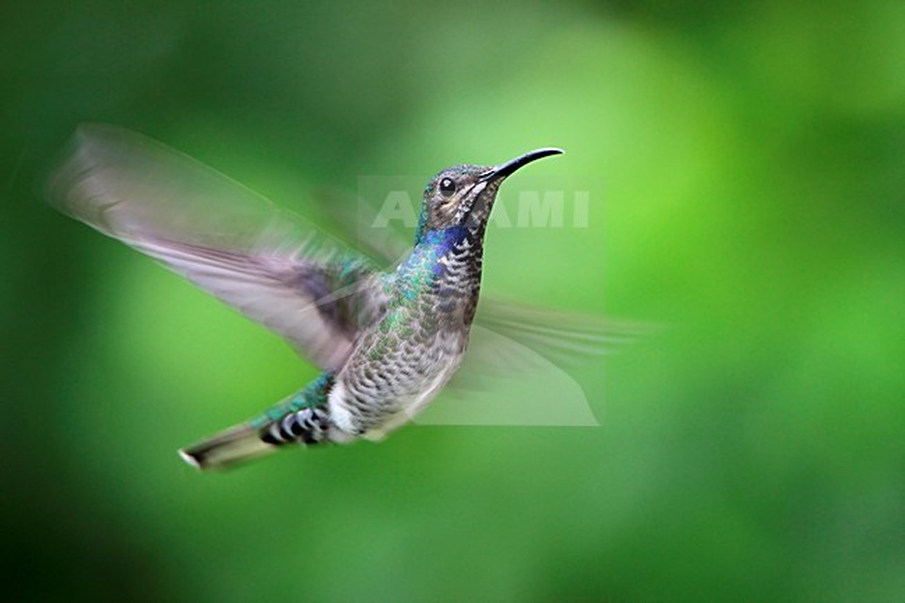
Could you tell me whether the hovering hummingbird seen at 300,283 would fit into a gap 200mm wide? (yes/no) Yes.
